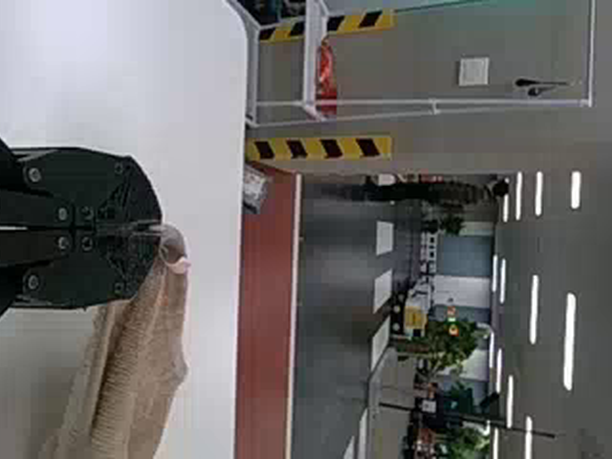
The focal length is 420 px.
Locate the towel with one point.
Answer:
(136, 381)

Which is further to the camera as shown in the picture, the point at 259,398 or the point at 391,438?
the point at 391,438

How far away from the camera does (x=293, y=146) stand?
2188 millimetres

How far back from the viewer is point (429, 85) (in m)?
1.946

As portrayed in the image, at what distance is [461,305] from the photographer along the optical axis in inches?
560.00

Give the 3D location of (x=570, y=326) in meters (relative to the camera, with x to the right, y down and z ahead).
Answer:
(3.467, 1.267, 5.450)

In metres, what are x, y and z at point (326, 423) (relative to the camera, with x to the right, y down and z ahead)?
(0.200, 1.959, 4.174)

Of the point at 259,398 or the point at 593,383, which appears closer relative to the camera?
the point at 259,398

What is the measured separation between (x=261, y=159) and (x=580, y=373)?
4984 mm

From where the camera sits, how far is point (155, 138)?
1.373 ft

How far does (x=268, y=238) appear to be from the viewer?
2.736m

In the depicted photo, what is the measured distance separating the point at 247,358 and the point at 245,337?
0.493 ft

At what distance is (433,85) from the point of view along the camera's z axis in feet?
6.364

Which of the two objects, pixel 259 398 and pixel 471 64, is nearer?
pixel 471 64

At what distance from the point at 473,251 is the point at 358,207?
10.290 metres

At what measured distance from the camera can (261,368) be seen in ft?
8.920

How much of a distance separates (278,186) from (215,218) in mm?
2341

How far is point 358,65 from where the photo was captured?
205.4 centimetres
